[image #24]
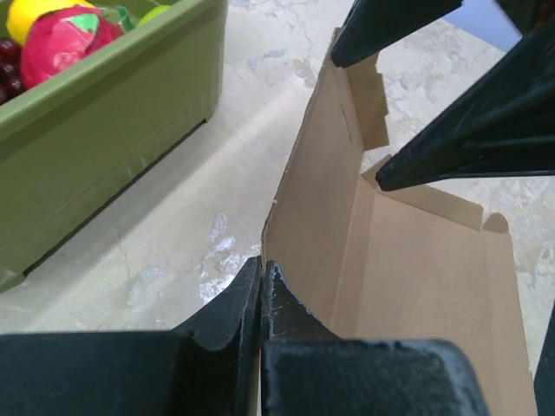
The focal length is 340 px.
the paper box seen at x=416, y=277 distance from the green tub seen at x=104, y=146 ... 302 mm
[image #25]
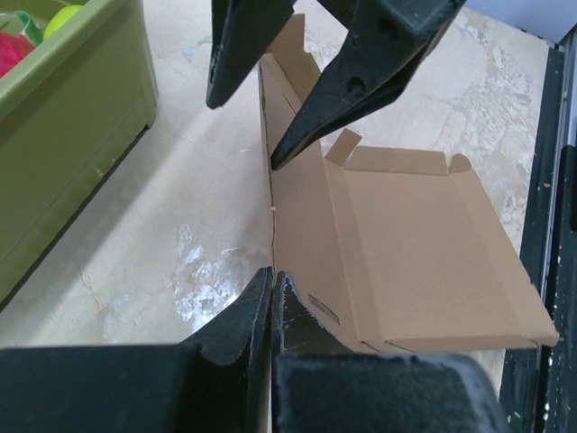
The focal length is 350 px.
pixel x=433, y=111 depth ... 452 mm
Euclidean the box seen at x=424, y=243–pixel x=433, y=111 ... 199 mm
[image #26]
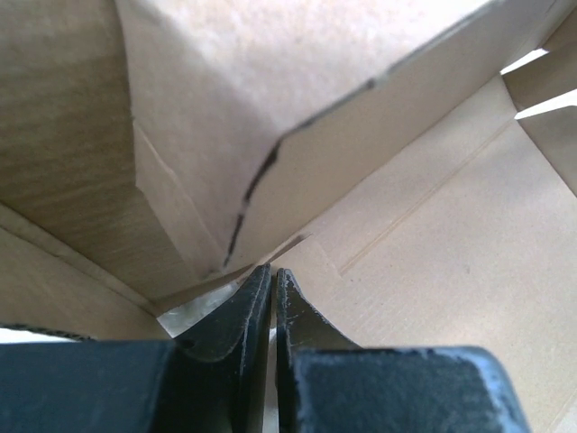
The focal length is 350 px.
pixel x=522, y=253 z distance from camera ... 205 mm
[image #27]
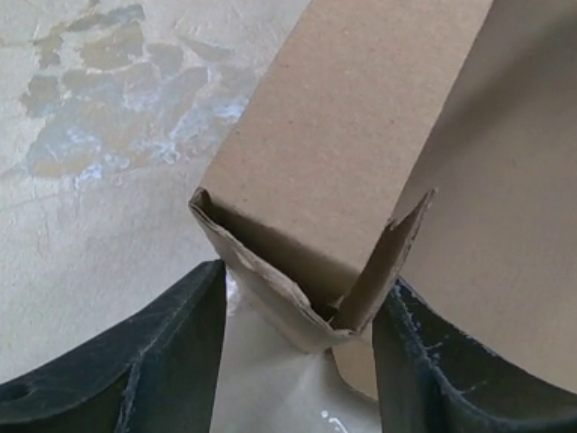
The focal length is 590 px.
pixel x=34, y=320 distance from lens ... 204 mm
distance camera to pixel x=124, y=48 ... 250 mm
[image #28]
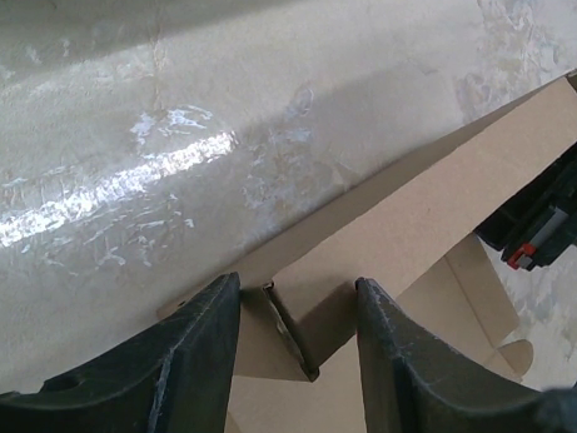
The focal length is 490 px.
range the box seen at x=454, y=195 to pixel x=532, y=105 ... 75 mm
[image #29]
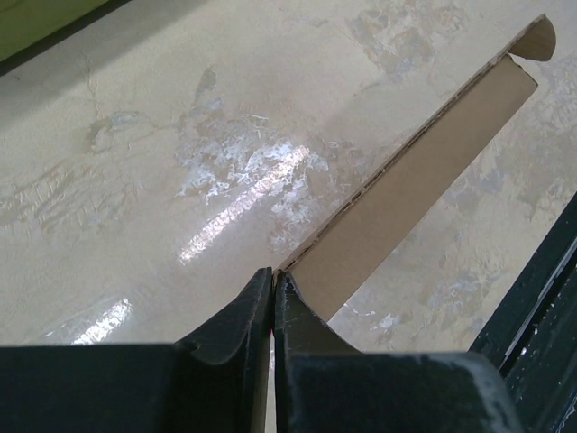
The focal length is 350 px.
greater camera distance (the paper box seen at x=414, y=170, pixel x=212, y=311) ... Pixel x=212, y=311
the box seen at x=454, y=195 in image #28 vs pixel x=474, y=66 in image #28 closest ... The box seen at x=454, y=195 in image #28
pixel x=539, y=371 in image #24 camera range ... 318 mm
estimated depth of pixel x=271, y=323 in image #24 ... 80 mm
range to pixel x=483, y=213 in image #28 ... 181 mm
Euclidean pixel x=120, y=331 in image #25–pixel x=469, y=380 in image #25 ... 320 mm
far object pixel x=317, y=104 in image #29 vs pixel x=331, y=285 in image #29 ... Pixel x=317, y=104 in image #29
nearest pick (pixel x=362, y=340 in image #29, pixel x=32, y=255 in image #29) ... Pixel x=32, y=255 in image #29
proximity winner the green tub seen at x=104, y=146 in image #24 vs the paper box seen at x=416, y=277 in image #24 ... The green tub
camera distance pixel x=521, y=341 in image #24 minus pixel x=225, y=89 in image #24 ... -114 mm
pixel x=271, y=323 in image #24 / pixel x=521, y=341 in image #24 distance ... 340 mm
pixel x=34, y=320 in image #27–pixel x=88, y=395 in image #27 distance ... 144 mm
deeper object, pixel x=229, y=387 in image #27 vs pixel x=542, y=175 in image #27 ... Pixel x=542, y=175 in image #27
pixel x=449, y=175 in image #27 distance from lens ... 245 mm
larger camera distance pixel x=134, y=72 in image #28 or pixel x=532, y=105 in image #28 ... Pixel x=134, y=72 in image #28
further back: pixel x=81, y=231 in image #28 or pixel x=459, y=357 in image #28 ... Pixel x=81, y=231 in image #28
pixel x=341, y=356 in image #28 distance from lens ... 298 mm
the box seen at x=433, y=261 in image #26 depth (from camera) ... 190 mm
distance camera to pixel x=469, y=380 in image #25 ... 32 mm
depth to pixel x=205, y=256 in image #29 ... 273 mm
